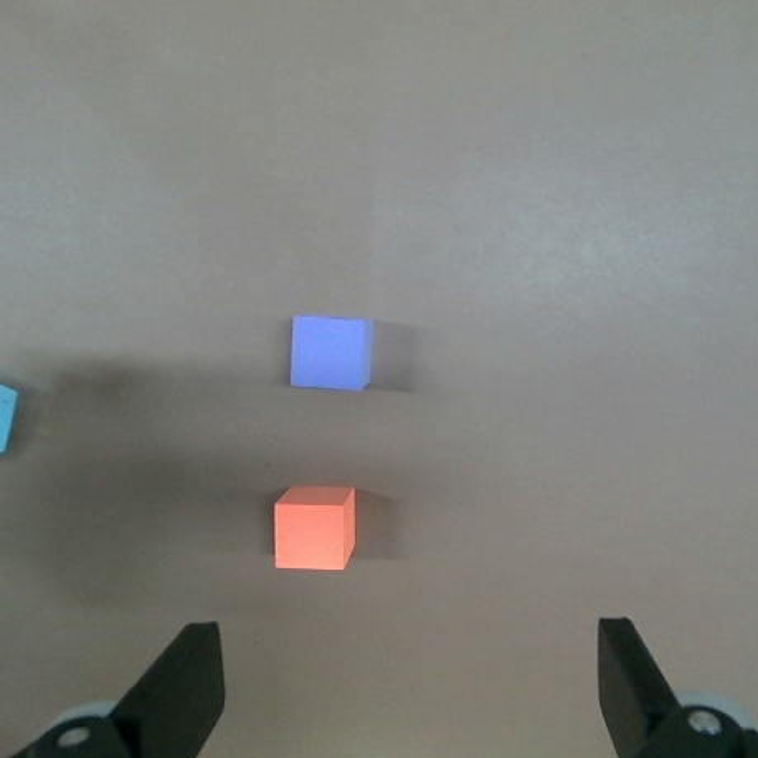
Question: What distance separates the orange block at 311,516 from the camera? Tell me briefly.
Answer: The z-distance from the camera to the orange block at 311,516 is 56.7 centimetres.

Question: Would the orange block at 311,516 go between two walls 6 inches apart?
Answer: Yes.

